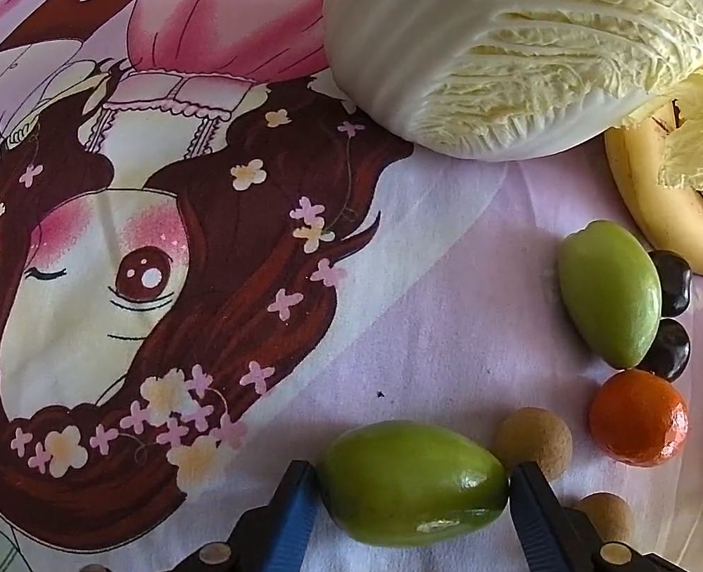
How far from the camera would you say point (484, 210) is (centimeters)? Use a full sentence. From where the picture was taken, point (484, 210) is about 16.0cm away.
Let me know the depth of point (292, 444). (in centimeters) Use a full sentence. The camera is separated from point (292, 444) by 12.2cm.
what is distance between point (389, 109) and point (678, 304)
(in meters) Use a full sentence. The real-world distance between point (389, 109) and point (678, 304) is approximately 0.142m.
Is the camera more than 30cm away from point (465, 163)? no
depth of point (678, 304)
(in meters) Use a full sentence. From the viewpoint of this photo, point (678, 304) is 0.146m away.
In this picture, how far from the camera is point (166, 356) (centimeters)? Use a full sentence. From the lens, point (166, 356) is about 12.6cm away.
